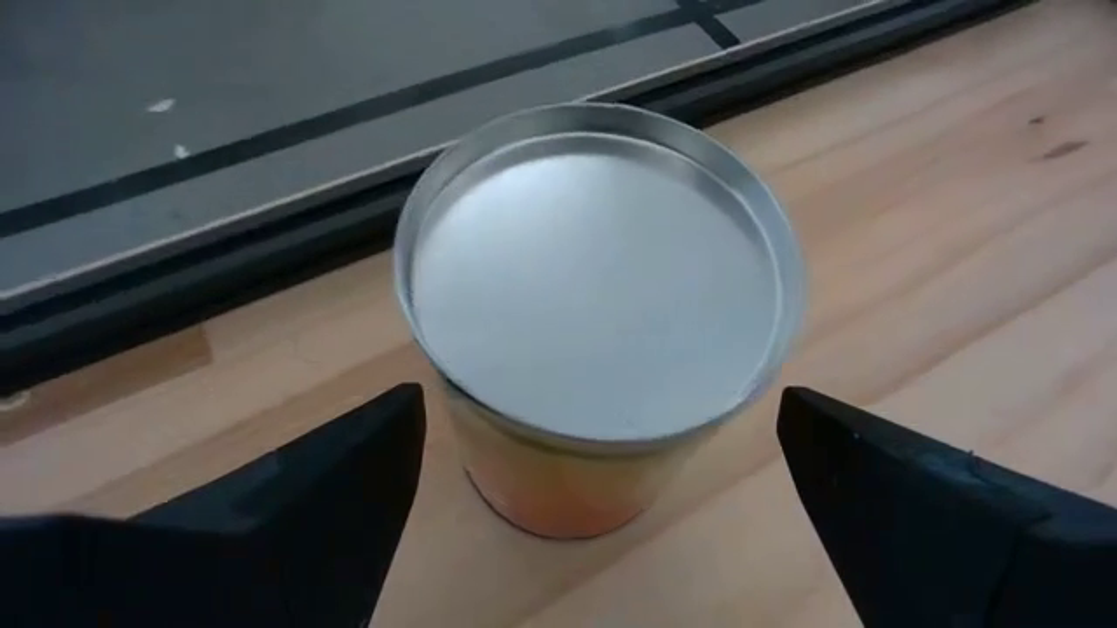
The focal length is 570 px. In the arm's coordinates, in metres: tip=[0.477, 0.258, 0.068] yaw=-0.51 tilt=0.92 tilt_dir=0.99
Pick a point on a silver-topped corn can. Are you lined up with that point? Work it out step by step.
Silver-topped corn can: pixel (594, 306)
Where the gripper would land, going straight down: (614, 417)
Error right in the picture: about -0.008 m
Error up in the picture: about 0.002 m
Picture right, in the arm's axes = (cos(yaw), sin(yaw)) = (cos(-0.51), sin(-0.51)) = (0.873, -0.488)
Picture up, in the arm's axes = (-sin(yaw), cos(yaw)) = (0.488, 0.873)
Move = error right * picture right + error up * picture up = -0.008 * (0.873, -0.488) + 0.002 * (0.488, 0.873) = (-0.006, 0.006) m
Target = tip + move = (0.477, 0.258) + (-0.006, 0.006) = (0.471, 0.264) m
Length of the move = sqrt((-0.006)^2 + 0.006^2) = 0.008 m
Lined up (within 0.02 m)? 0.008 < 0.02, so yes
